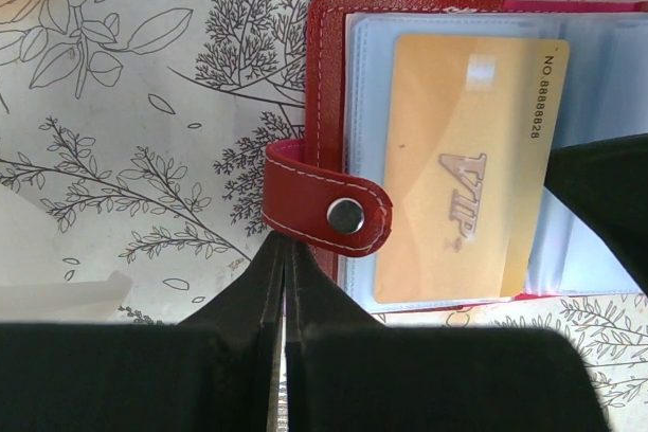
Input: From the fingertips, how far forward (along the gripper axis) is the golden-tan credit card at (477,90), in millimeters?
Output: 24 millimeters.
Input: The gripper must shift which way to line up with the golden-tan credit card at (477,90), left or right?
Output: Right.
